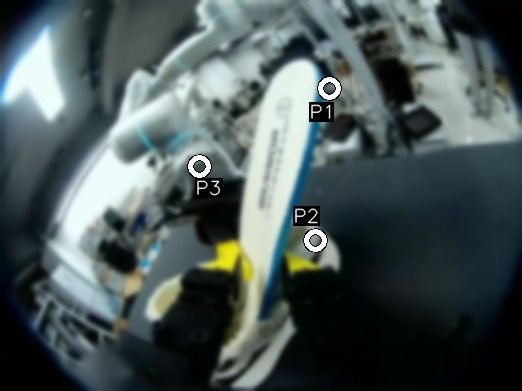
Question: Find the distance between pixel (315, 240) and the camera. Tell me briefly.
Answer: 5.5 inches, roughly.

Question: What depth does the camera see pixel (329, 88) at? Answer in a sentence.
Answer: I'd say 78.6 inches.

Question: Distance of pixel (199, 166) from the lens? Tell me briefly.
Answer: Roughly 10.2 inches.

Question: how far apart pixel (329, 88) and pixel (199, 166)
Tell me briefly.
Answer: Around 97.5 inches.

